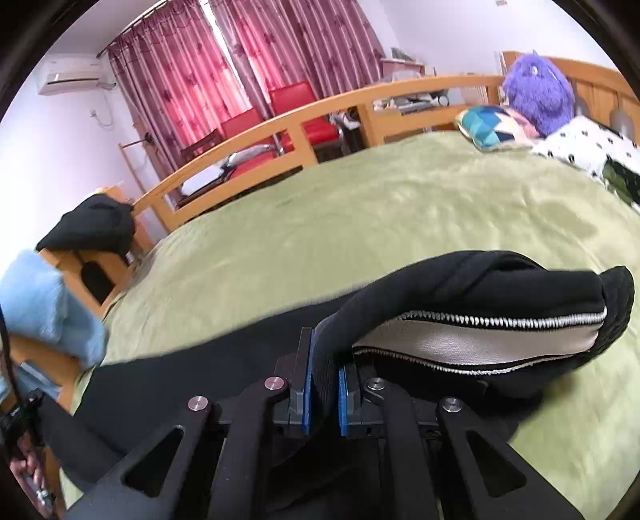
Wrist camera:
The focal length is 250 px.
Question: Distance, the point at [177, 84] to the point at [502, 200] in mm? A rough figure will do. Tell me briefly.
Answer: Roughly 2495 millimetres in a straight line.

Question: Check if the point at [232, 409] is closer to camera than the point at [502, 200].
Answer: yes

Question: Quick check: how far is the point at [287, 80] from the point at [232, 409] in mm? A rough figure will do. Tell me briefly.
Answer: Around 2269 millimetres.

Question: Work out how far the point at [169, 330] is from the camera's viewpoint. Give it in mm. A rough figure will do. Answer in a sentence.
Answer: That's 448 millimetres.

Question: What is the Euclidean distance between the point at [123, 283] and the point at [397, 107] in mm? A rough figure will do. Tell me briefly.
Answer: 1786 millimetres or so.

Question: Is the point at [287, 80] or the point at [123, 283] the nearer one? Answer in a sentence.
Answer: The point at [123, 283] is closest.

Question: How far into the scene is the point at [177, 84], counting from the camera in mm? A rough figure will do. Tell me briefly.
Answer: About 1418 millimetres.

